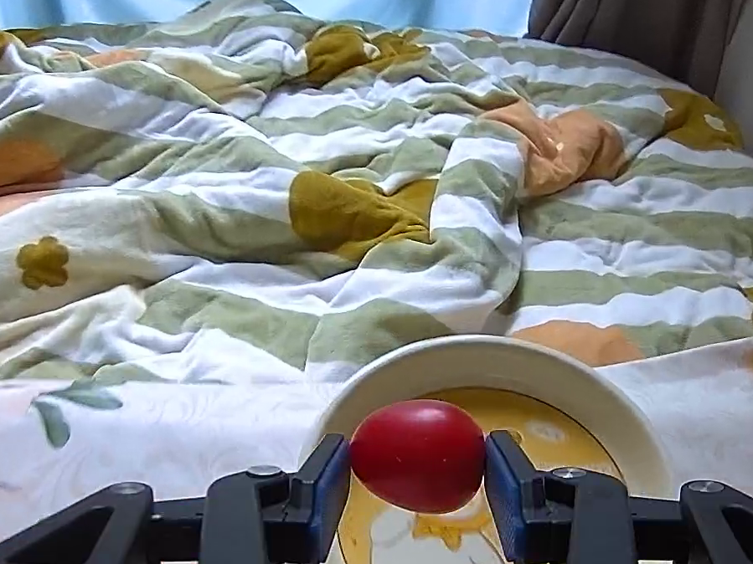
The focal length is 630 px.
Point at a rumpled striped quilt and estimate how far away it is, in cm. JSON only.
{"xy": [252, 191], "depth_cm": 70.0}
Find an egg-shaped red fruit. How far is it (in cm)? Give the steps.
Position in the image: (415, 440)
Opposite edges: (417, 400), (417, 513)
Size in the image = 513 - 400 = 113 px
True size ~ 2.6 cm
Distance from the camera = focal length * true size / size in the image = 630 * 2.6 / 113 = 14.5 cm
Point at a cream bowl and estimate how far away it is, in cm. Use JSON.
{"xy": [486, 347], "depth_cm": 35.9}
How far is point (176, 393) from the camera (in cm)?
36.2
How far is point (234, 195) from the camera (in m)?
0.70
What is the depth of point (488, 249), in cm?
66.0
